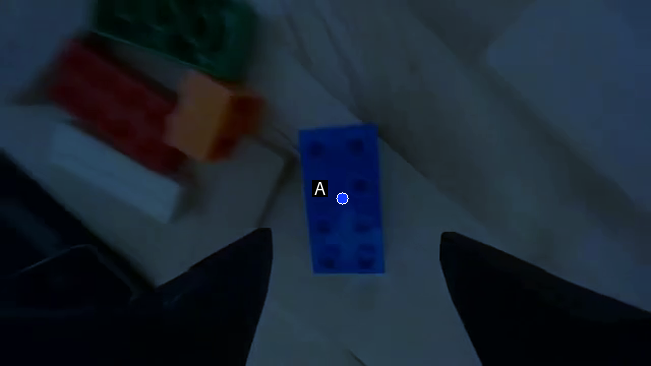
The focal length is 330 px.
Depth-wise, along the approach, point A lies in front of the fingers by 3 cm.
